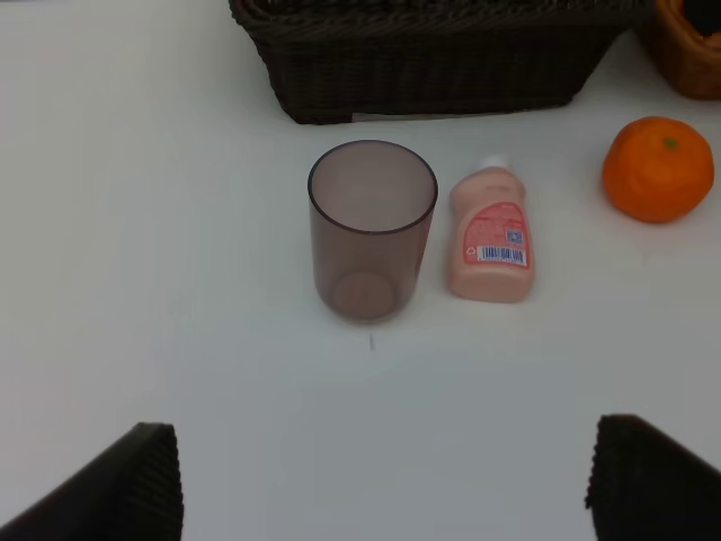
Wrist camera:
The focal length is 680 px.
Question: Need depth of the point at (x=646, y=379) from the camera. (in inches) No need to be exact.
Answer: The point at (x=646, y=379) lies at roughly 16 inches from the camera.

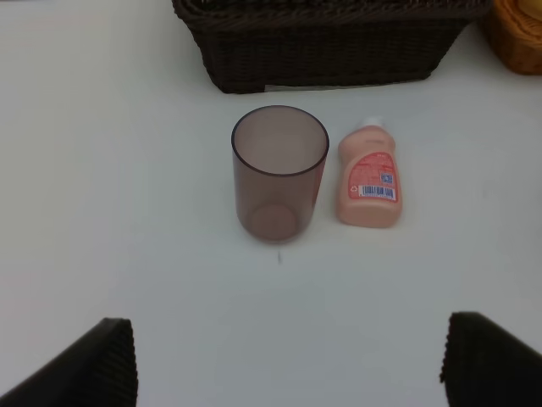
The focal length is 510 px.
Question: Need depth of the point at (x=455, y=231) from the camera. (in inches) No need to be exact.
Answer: The point at (x=455, y=231) lies at roughly 17 inches from the camera.

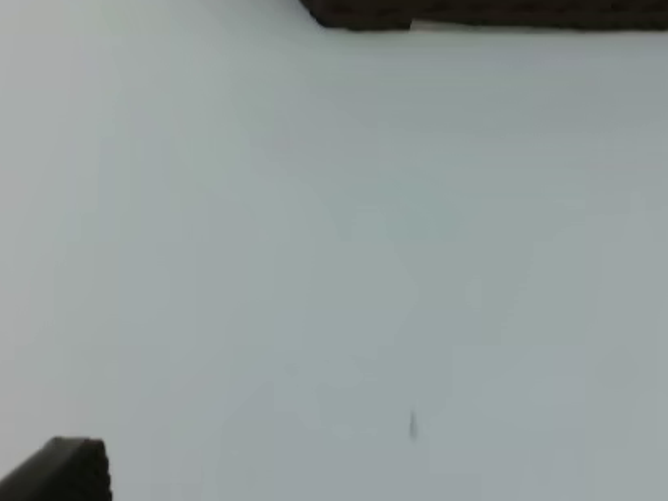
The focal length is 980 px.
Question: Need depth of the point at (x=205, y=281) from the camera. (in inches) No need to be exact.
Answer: The point at (x=205, y=281) lies at roughly 16 inches from the camera.

